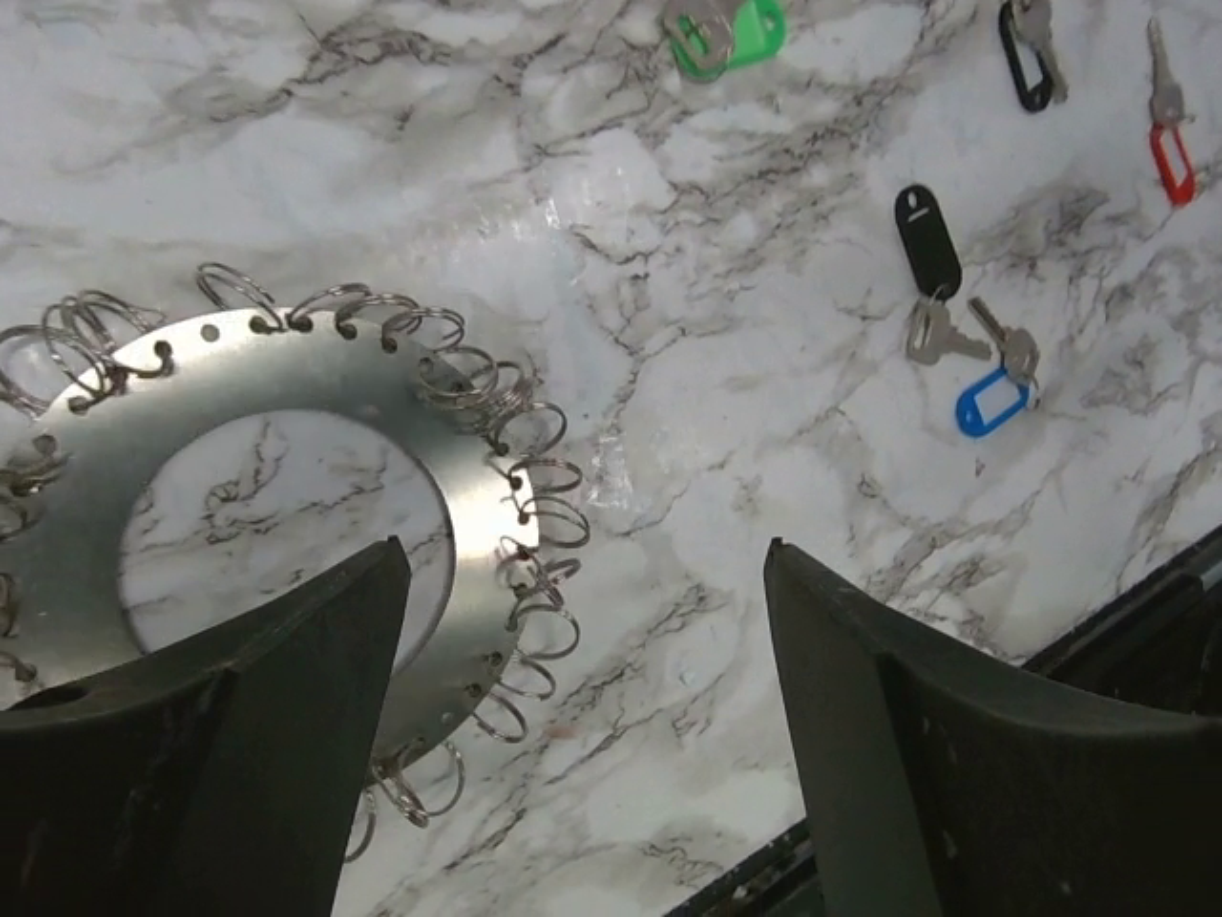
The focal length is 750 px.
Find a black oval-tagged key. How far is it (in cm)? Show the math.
Pixel: (919, 214)
Edge pixels: (908, 187), (947, 299)
Apparent size = sqrt((947 - 908)**2 + (299 - 187)**2) = 119 px
Physical size ~ 4.8 cm
Depth = focal length * physical size / apparent size = 750 * 4.8 / 119 = 30.3 cm
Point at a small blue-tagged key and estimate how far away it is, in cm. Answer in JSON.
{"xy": [969, 415], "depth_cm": 32.6}
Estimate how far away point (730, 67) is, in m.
0.255
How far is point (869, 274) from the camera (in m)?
0.294
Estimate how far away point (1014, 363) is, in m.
0.337
